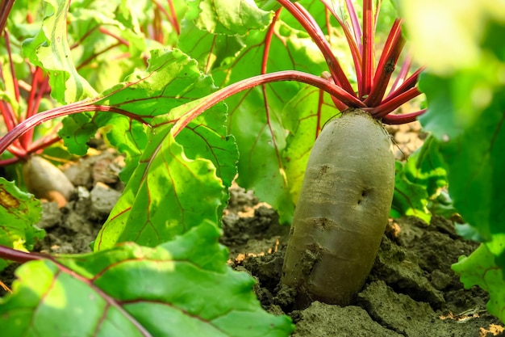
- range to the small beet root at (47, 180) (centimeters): 88.6
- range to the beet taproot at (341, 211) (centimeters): 60.8
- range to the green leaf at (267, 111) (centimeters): 76.5
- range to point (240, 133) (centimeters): 75.2
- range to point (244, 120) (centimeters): 75.7
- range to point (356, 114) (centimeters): 63.6
